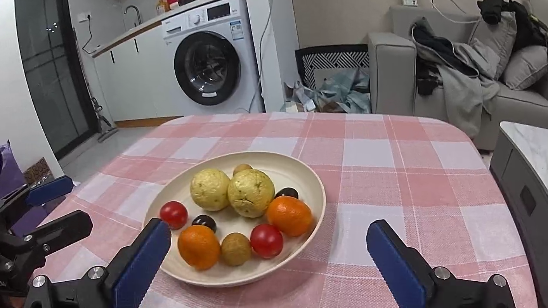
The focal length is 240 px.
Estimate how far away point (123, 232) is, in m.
0.250
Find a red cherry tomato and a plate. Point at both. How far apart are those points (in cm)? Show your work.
Red cherry tomato: at (267, 239), depth: about 18.7 cm
Plate: at (287, 170), depth: about 29.1 cm
Offset in the image plane: about 5.6 cm
Depth offset = 29.1 - 18.7 = 10.4 cm
Straight-line distance = sqrt(offset in the image plane^2 + depth offset^2) = sqrt(5.6^2 + 10.4^2) = 11.8 cm
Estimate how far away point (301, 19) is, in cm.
152.4
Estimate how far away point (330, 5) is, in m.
1.390
